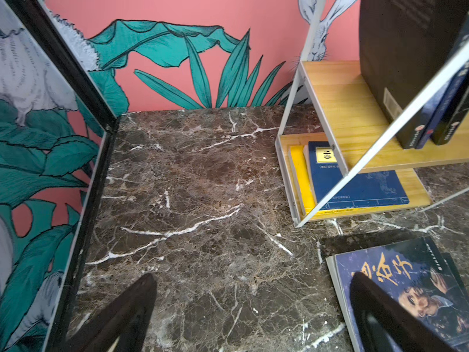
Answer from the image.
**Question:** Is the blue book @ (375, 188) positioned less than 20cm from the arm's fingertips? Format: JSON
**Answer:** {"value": false}

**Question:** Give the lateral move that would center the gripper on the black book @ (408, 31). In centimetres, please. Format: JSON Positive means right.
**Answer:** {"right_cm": 14.3}

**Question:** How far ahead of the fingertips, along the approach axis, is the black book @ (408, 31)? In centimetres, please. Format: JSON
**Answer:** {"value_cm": 15.1}

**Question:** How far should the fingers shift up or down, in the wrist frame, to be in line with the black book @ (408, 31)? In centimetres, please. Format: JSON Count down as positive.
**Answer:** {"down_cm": -11.3}

